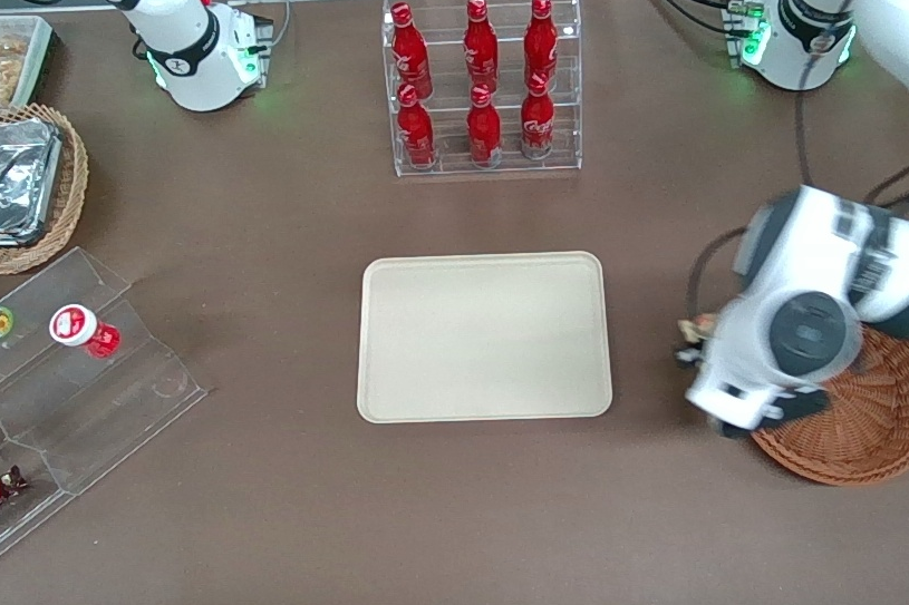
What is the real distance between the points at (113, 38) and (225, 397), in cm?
75.5
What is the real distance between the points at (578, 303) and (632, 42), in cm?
51.6
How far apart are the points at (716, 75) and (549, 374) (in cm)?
61.8
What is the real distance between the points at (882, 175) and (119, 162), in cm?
128.3
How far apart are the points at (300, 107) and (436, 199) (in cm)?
31.5
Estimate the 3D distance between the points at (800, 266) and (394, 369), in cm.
66.3
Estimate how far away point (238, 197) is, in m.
1.236
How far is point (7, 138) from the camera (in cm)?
123.8
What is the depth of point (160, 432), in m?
1.085
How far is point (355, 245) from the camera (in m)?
1.190
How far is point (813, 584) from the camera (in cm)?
97.0
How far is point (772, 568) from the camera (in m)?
0.979
